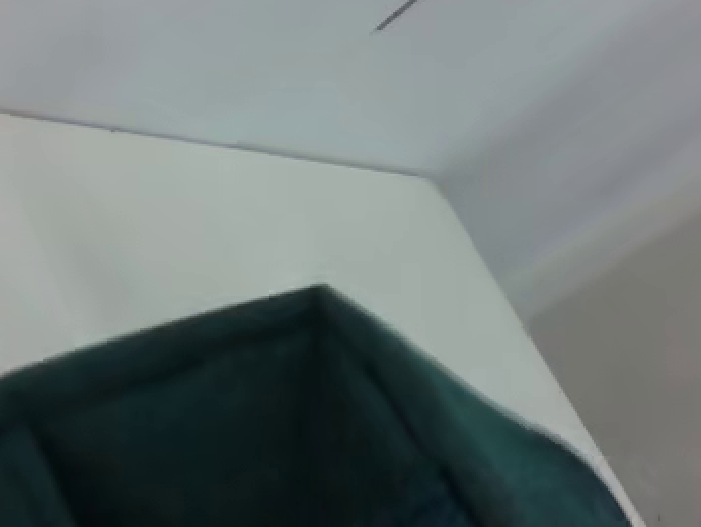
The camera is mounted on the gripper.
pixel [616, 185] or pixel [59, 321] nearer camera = pixel [59, 321]
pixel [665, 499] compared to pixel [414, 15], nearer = pixel [414, 15]
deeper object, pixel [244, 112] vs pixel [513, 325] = pixel [513, 325]
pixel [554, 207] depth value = 113.7 cm
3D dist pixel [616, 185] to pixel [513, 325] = 36.2 cm
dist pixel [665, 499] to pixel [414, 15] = 111.0 cm
